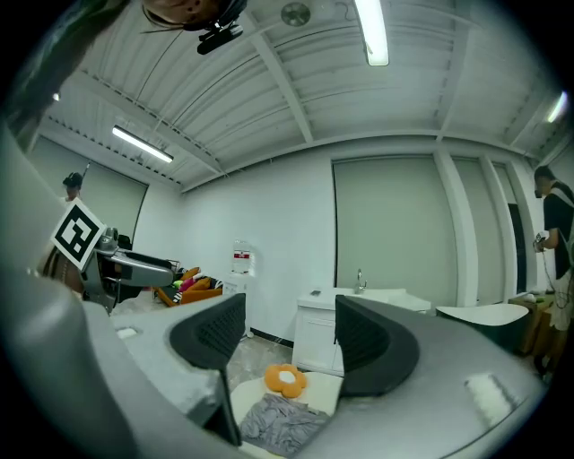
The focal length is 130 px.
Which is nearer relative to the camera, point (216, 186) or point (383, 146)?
point (383, 146)

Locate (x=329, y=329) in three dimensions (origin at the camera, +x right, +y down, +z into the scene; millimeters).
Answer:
(306, 722, 842)

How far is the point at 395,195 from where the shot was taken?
1.371 meters

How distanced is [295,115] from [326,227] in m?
1.359

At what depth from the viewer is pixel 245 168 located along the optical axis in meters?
2.325

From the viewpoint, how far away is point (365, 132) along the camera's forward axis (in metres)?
1.341

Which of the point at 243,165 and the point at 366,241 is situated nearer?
the point at 366,241

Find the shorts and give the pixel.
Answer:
[282, 420]

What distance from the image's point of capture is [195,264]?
2.369 m

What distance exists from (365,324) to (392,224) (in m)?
1.730

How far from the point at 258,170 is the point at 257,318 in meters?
2.265

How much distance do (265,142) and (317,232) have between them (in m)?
1.591

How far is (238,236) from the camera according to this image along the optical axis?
202.5 centimetres

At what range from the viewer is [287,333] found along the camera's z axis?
140.3 cm

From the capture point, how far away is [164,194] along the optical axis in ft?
8.927

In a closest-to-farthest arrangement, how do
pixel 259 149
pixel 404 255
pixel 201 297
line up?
pixel 404 255 < pixel 201 297 < pixel 259 149

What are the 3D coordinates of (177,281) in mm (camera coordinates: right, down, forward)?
(-1852, 853, 1817)

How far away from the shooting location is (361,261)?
4.546ft
